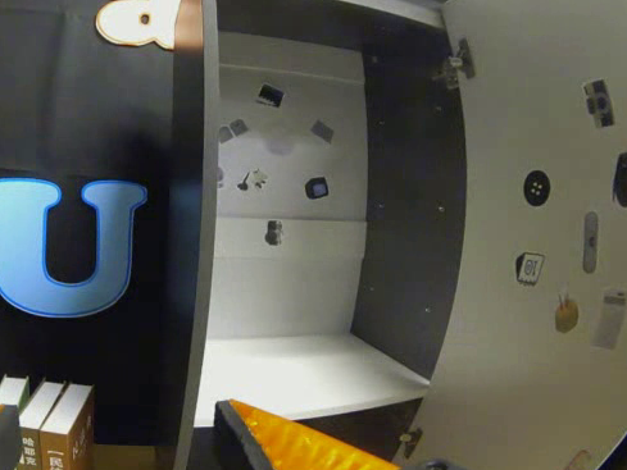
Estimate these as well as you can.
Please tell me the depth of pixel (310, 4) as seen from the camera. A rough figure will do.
The camera is 51 centimetres from pixel (310, 4).
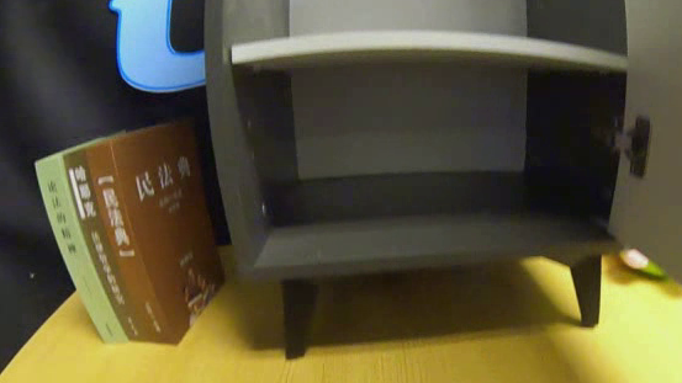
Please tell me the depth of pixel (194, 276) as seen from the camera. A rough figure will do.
The camera is 48 centimetres from pixel (194, 276).
